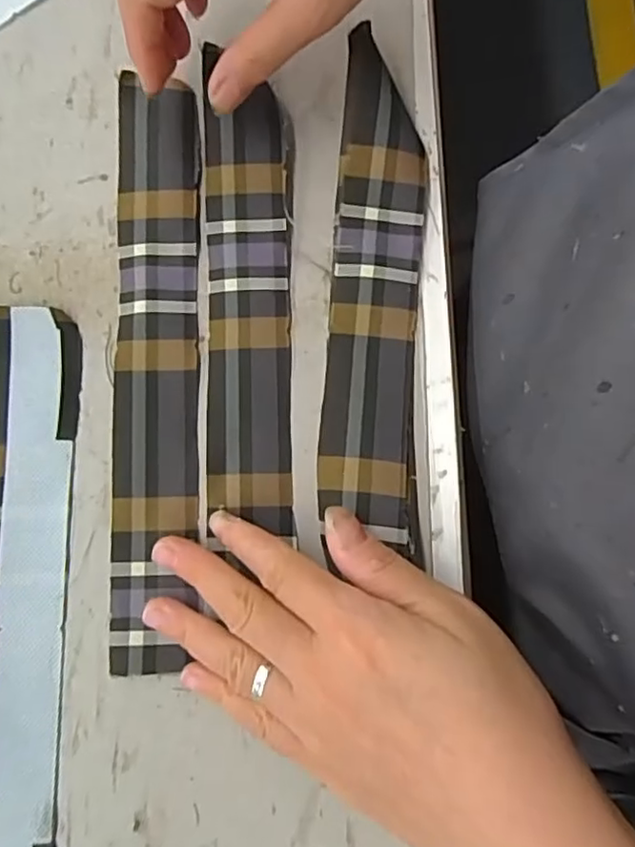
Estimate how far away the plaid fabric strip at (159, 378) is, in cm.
27.1
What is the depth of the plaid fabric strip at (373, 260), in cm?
26.2
